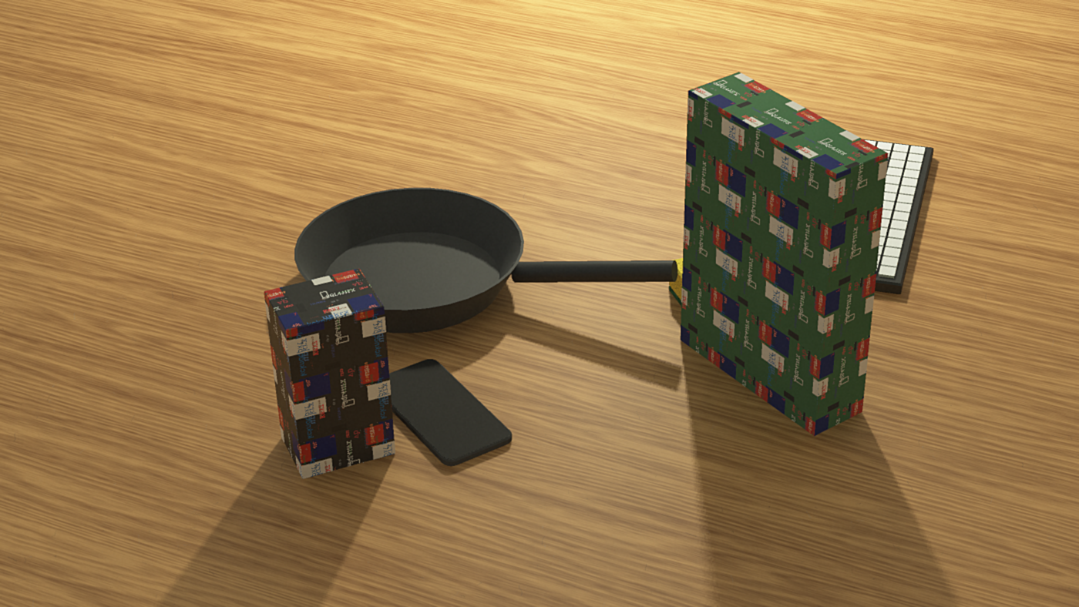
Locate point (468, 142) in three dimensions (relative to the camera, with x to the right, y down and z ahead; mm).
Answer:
(-85, -193, 2204)

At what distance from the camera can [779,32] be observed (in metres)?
2.436

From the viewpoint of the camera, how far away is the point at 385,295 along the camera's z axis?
1.926 metres

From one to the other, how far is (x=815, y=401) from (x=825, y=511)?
0.116 metres

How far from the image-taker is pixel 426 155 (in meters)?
2.180

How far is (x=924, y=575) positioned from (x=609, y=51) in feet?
3.383

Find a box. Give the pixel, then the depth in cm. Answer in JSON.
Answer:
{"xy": [780, 249], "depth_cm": 166.6}

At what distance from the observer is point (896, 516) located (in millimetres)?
1627

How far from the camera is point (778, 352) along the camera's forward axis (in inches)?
67.86

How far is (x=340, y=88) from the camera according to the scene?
7.632 feet

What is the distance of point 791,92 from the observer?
2.295m

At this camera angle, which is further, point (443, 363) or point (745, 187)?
point (443, 363)

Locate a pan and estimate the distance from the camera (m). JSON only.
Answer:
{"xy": [440, 255], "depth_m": 1.989}

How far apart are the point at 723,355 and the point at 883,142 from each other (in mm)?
478

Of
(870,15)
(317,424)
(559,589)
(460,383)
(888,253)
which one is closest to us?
(559,589)

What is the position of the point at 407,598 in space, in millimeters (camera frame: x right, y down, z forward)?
(-111, 248, 1550)

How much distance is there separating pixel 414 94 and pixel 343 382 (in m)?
0.743

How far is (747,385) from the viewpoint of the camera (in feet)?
5.855
